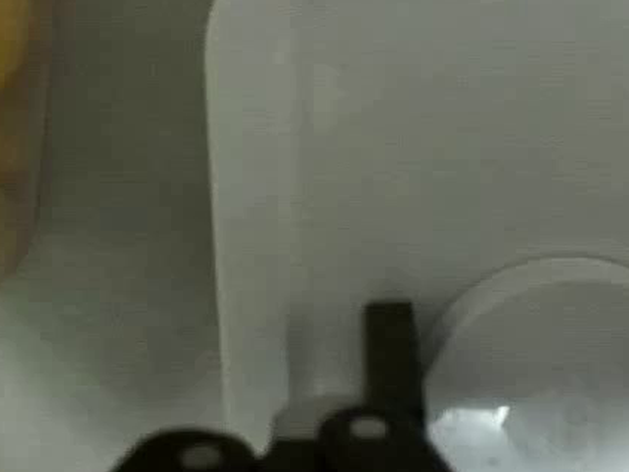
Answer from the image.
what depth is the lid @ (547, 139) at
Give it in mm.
159 mm

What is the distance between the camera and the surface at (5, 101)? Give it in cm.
21.7 cm

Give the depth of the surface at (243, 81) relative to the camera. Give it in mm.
159 mm

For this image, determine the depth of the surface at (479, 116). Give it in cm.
15.9 cm

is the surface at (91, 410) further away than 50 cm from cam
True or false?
false

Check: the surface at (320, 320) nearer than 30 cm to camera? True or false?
true

